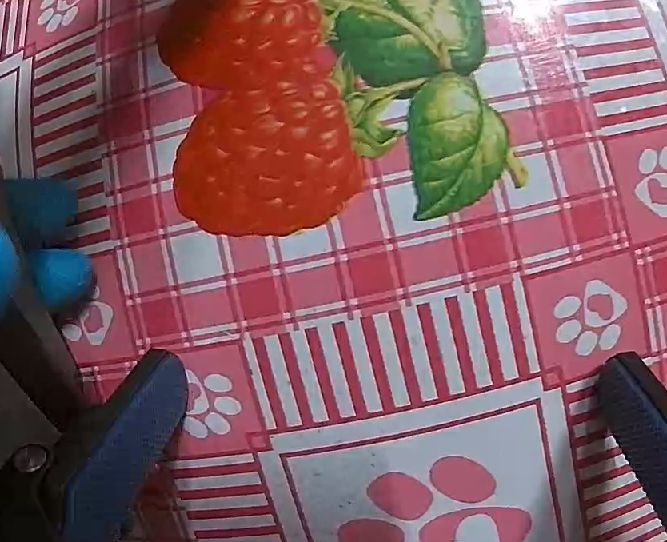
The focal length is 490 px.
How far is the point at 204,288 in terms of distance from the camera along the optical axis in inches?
4.12

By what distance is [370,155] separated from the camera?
0.327 ft

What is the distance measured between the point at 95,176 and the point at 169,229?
2.5cm

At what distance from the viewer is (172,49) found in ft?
0.344

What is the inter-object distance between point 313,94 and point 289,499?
0.089 meters

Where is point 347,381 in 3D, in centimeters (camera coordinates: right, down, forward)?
(0.3, 2.3, 10.1)

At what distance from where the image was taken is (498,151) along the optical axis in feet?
0.316

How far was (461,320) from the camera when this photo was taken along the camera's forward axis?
0.322 ft

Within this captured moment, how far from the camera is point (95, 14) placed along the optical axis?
108 mm

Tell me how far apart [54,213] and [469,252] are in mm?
93

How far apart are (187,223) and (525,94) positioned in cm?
7.8

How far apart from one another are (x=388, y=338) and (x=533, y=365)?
0.031 meters

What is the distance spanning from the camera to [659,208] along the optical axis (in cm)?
9.2

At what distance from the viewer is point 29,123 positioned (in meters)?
0.111

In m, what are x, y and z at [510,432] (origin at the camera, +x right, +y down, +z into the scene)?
(0.037, 0.035, 0.097)

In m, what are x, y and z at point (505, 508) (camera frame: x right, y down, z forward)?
(0.036, 0.054, 0.097)

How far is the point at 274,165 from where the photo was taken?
0.335ft

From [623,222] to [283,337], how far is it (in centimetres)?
7.7
